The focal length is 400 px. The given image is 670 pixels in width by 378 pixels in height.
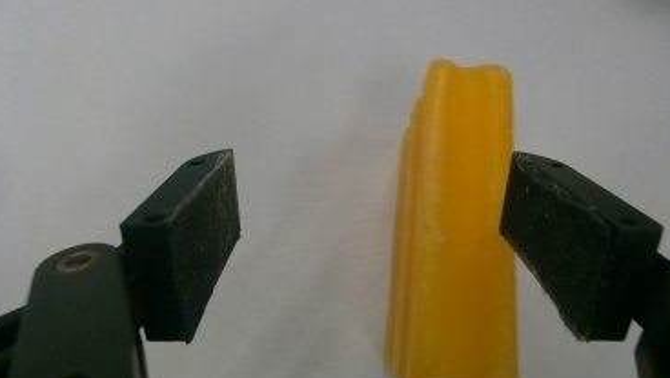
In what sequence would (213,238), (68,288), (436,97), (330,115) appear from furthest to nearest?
(330,115) > (436,97) > (213,238) > (68,288)

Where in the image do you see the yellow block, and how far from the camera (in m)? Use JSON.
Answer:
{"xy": [456, 240], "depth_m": 0.114}

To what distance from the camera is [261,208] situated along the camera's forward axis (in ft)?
0.624

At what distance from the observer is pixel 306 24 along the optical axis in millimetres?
218

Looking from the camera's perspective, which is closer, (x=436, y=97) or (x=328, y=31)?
(x=436, y=97)

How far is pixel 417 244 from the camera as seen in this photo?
118 millimetres

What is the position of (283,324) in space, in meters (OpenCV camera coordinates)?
(-0.023, 0.060, 0.174)

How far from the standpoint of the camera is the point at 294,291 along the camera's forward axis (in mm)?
178

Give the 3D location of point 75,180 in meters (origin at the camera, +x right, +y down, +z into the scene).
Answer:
(-0.128, -0.004, 0.197)

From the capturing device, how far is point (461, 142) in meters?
0.123

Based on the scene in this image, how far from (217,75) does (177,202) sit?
0.150m

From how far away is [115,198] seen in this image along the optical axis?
0.635 feet

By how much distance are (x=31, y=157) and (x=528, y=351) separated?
254 mm

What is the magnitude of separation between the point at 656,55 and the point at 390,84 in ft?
0.487

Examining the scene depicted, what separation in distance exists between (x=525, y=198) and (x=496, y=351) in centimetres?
4.2

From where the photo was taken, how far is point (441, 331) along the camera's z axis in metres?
0.106

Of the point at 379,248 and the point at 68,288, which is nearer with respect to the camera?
the point at 68,288

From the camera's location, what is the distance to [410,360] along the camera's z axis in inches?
4.27
